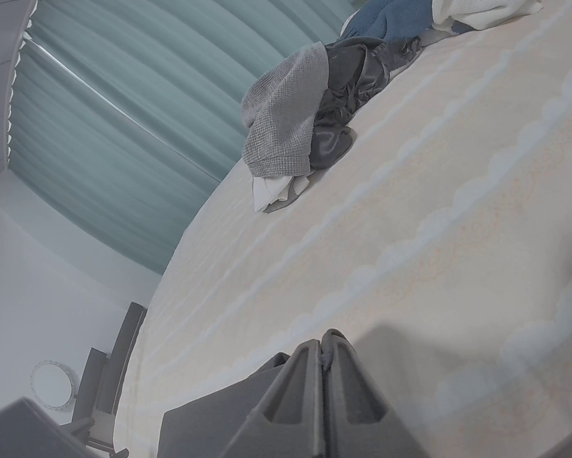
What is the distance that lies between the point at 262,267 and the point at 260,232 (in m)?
0.073

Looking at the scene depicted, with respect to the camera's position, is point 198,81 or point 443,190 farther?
point 198,81

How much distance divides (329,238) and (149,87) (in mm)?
1735

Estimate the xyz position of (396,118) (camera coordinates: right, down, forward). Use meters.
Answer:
(0.110, -0.113, 0.186)

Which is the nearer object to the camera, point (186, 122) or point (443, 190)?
point (443, 190)

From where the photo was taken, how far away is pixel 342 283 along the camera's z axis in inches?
5.38

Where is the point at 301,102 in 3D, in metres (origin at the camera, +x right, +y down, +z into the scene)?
(0.016, -0.155, 0.243)

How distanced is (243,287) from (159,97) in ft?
5.371

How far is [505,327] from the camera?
52mm

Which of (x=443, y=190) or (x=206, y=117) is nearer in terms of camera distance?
(x=443, y=190)

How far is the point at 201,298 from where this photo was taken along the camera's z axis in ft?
1.211

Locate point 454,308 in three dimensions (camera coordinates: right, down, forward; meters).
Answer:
(0.073, 0.035, 0.074)

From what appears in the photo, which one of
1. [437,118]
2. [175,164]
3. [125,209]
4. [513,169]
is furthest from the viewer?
[125,209]

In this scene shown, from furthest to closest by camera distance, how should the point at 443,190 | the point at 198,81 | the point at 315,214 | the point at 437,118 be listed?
1. the point at 198,81
2. the point at 315,214
3. the point at 437,118
4. the point at 443,190

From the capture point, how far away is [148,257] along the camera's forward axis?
2300mm

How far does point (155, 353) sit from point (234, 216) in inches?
16.82

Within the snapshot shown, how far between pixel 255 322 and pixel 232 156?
5.094ft

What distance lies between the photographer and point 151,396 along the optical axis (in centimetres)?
36.5

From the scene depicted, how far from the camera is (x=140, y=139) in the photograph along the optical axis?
56.99 inches

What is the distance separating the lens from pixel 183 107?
132.5 centimetres

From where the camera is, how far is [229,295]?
277 millimetres

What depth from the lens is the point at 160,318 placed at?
63.4cm

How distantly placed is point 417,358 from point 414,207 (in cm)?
8.8
